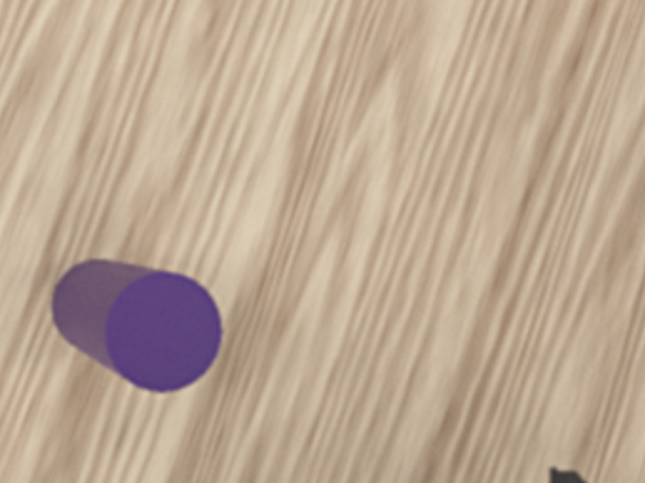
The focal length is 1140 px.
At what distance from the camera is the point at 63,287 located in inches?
13.20

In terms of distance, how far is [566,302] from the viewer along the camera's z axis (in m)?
0.418

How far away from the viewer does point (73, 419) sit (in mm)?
351

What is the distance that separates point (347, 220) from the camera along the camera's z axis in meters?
0.385

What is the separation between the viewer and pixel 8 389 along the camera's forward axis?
343 mm

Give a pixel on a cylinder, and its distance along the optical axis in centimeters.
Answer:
(138, 322), 27.3 centimeters

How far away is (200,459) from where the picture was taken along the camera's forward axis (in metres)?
0.367

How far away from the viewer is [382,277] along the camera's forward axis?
390 mm
